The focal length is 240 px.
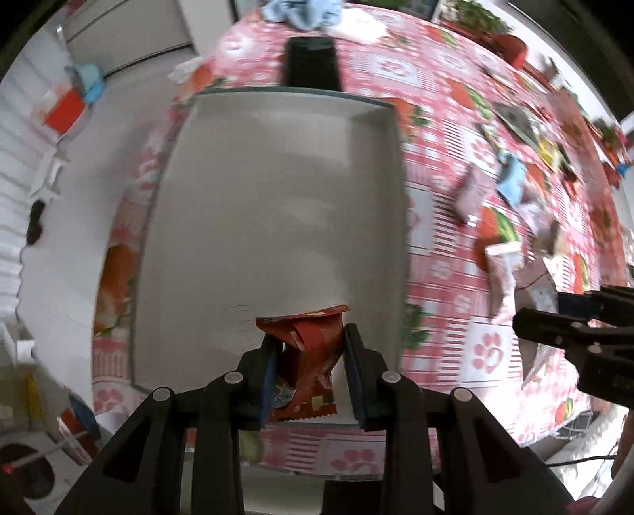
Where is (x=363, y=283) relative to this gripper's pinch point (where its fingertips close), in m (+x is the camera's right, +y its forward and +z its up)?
(0.042, 0.063, 0.024)

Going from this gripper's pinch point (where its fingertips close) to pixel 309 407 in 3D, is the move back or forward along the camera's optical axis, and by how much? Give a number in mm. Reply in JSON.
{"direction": "back", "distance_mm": 29}

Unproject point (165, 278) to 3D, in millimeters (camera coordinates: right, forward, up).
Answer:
(-128, 186, -7)

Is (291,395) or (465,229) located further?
(465,229)

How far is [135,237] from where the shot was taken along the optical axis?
0.184 metres

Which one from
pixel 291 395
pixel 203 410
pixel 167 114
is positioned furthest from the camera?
pixel 167 114

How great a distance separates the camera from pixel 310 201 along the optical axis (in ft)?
0.671

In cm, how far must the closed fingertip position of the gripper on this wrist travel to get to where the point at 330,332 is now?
2.6

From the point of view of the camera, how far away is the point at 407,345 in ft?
0.634

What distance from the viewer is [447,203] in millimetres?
214

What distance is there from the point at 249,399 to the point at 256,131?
0.234 metres

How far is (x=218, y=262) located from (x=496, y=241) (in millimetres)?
283

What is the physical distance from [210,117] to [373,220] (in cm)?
20.4

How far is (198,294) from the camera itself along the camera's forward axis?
187mm

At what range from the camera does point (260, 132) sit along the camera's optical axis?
213mm

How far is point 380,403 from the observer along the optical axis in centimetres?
6.9

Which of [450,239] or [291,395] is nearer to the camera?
[291,395]

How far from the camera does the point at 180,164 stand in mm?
193

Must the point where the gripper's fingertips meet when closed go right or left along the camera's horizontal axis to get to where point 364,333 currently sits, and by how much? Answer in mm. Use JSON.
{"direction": "right", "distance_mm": 42}

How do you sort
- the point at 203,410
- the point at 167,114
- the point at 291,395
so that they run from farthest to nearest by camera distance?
1. the point at 167,114
2. the point at 291,395
3. the point at 203,410

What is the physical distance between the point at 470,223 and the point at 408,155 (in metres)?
0.095

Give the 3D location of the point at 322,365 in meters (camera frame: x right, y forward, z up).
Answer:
(0.005, 0.104, -0.043)

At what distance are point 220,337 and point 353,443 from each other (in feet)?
0.490

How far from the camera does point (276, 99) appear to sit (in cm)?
20.0

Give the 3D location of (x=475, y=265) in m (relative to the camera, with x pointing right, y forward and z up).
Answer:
(0.165, 0.205, 0.005)

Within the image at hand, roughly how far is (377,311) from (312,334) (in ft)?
0.334

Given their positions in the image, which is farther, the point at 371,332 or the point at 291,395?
the point at 371,332
